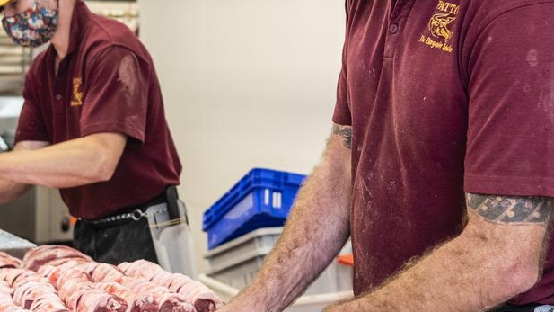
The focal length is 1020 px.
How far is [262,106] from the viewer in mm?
6416

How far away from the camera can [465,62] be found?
2068 mm

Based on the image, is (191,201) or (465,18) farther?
(191,201)

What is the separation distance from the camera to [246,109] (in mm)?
6622

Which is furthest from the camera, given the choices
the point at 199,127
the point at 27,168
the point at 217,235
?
the point at 199,127

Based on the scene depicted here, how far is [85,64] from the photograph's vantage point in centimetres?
389

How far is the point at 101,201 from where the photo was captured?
4024 millimetres

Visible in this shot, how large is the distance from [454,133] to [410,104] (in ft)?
0.38

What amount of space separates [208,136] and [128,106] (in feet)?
11.3

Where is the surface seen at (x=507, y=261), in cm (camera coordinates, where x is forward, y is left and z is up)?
(194, -42, -19)

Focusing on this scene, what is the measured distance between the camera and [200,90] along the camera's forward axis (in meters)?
7.23

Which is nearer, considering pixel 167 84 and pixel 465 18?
pixel 465 18

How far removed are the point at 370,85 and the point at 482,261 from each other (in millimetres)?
575

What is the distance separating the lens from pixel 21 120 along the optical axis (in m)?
4.26

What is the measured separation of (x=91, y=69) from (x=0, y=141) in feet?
20.8

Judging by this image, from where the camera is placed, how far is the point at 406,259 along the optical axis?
89.8 inches

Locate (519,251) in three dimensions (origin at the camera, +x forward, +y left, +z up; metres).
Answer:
(1.94, -0.44, -0.17)

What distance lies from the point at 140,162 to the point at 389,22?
6.16 ft

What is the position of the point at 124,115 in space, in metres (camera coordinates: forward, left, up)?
(3.67, 0.55, 0.15)

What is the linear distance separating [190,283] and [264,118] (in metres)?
3.65

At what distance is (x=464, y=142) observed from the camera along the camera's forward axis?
6.97 feet

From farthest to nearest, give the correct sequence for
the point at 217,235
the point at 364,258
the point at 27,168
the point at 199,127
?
the point at 199,127
the point at 217,235
the point at 27,168
the point at 364,258

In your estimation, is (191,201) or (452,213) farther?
(191,201)
